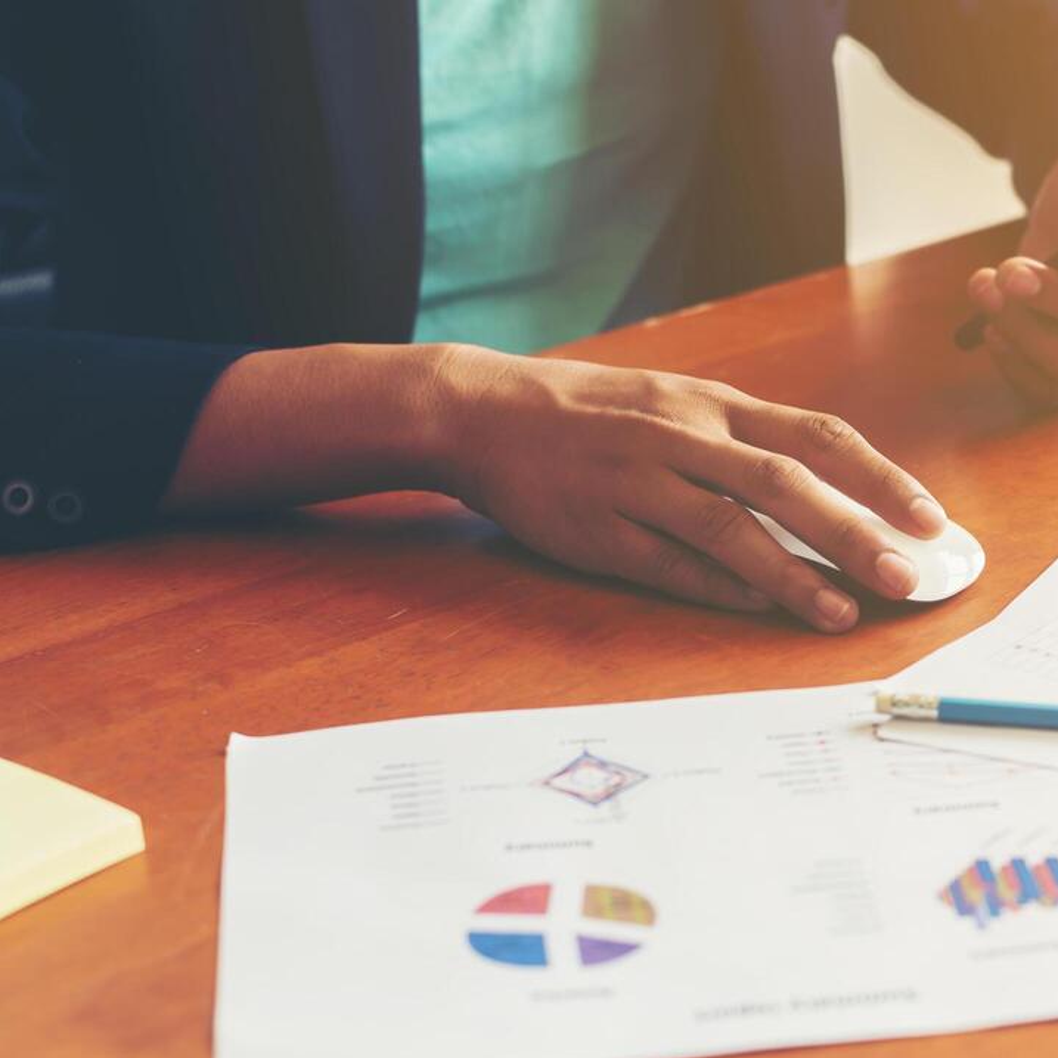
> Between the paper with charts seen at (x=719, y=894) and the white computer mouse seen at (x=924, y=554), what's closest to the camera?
the paper with charts
